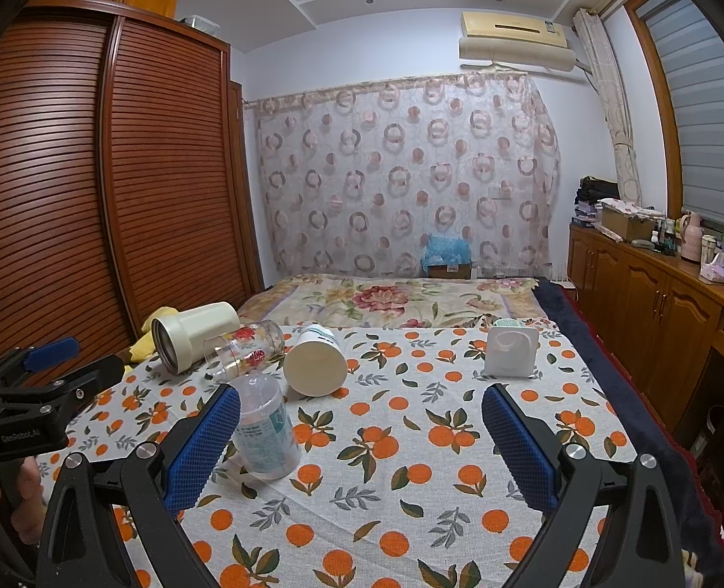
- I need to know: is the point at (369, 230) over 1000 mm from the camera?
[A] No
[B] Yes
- B
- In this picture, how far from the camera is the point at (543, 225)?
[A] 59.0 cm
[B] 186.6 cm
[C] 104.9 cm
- B
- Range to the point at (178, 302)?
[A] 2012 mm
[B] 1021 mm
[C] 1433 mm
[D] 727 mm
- B
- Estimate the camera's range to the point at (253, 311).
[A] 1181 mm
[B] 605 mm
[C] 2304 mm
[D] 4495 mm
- A
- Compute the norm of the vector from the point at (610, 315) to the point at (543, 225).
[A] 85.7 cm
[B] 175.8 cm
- A
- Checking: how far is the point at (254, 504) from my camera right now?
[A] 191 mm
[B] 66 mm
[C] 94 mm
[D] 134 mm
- A
